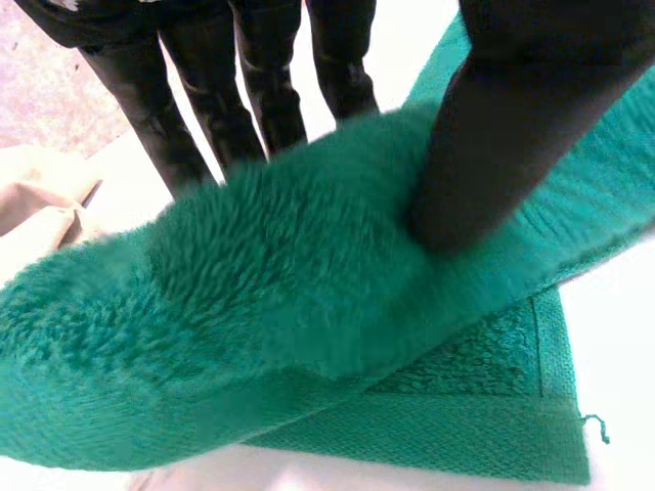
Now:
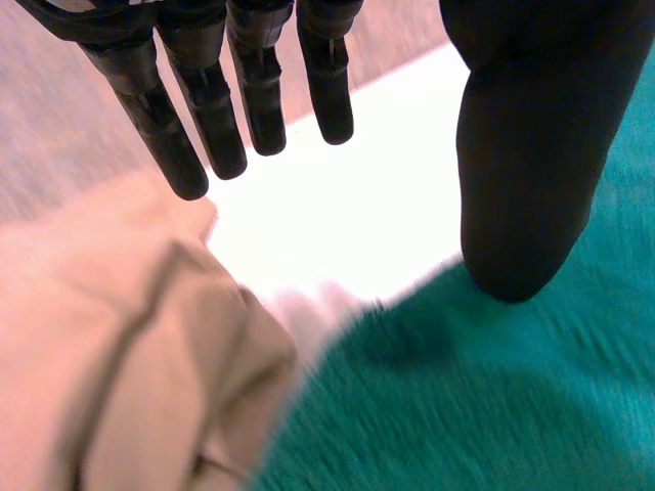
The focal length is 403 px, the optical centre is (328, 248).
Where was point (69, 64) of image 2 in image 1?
out of view
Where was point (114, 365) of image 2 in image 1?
out of view
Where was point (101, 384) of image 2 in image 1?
out of view
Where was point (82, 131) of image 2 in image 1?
out of view
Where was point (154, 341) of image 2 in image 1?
out of view
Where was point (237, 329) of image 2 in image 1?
[65, 238]
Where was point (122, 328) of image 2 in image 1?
out of view
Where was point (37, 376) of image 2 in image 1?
out of view
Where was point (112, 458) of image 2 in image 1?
out of view
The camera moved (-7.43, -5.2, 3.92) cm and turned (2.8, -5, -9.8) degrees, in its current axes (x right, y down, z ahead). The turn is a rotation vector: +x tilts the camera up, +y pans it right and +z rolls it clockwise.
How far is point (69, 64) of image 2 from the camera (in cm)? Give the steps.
In image 1: out of view, so can't triangulate
Depth by eye ≈ 47.3 cm
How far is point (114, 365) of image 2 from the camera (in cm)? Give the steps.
In image 1: out of view, so can't triangulate
Depth by eye ≈ 16.0 cm
